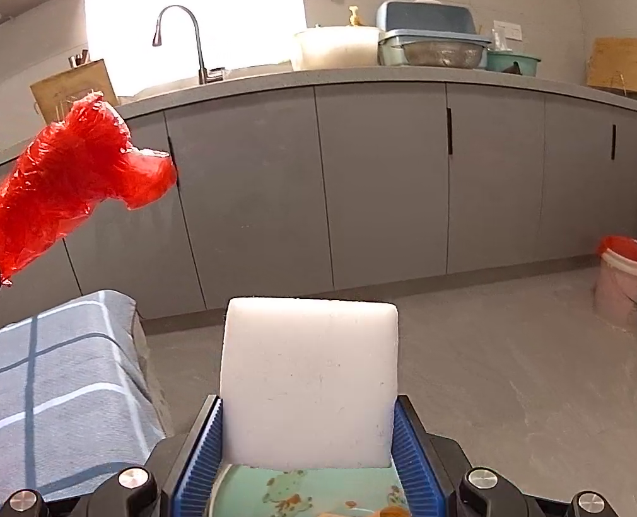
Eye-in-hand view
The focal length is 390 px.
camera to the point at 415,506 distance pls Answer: 7.5 centimetres
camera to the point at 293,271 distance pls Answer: 123.6 centimetres
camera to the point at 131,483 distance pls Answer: 6.3 centimetres
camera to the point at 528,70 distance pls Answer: 124.7 centimetres
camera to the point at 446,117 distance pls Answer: 110.6 centimetres
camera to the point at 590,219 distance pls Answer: 132.6 centimetres
